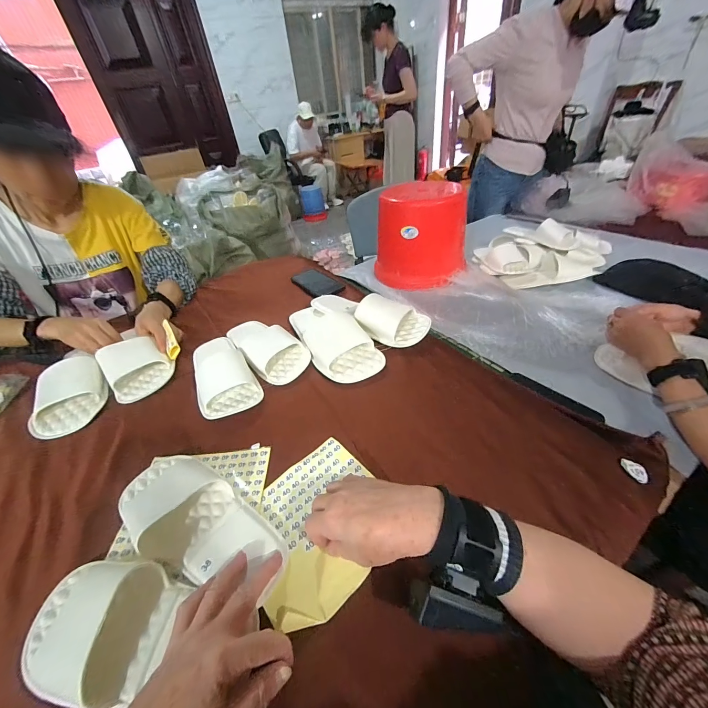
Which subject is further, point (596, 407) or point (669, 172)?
point (669, 172)

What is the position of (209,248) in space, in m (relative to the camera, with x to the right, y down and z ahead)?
(-0.848, -0.620, 1.802)

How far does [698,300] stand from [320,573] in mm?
1026

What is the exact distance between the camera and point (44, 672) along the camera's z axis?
0.858 ft

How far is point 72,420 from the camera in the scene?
51.0 centimetres

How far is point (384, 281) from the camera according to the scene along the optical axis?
3.286ft

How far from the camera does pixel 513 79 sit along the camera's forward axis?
117.4 centimetres

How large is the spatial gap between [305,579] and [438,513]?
0.162m

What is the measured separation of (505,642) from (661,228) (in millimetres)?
1509

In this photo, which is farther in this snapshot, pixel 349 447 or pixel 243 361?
pixel 243 361

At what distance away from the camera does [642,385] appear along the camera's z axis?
570 millimetres

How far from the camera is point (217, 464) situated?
42.4cm

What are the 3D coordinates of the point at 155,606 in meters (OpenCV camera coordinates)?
(-0.191, 0.244, 0.297)

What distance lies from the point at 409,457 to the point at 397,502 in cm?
14.4

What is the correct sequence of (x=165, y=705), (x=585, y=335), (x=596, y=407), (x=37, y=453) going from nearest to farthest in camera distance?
1. (x=165, y=705)
2. (x=37, y=453)
3. (x=596, y=407)
4. (x=585, y=335)

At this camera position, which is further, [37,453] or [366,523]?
[37,453]

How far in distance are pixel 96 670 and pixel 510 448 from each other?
455 mm

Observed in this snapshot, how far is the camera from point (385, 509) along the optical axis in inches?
10.43

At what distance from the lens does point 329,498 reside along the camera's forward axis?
0.998ft

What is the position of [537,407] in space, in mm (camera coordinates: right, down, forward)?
(264, 77, 443)

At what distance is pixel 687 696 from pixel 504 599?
0.344 feet

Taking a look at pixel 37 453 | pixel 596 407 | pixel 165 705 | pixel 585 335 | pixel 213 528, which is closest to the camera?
pixel 165 705

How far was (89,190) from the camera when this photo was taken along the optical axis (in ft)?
2.467
